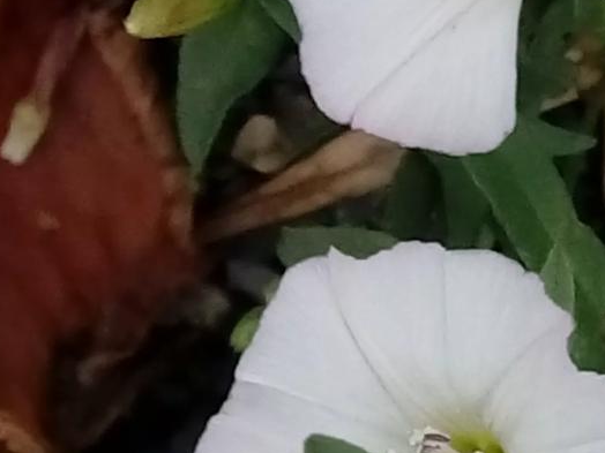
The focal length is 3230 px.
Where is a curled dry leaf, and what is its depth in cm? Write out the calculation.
Pixel: (312, 185)
Opposite edges: (203, 233), (402, 149)
Apparent size = sqrt((402 - 203)**2 + (233 - 149)**2) = 216 px
Actual size ~ 1.4 cm
Depth = focal length * actual size / apparent size = 3230 * 1.4 / 216 = 20.9 cm
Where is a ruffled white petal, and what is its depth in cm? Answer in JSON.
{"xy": [373, 402], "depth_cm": 17.8}
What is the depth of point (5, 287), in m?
0.209
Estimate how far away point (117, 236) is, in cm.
20.8
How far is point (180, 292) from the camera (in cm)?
21.1
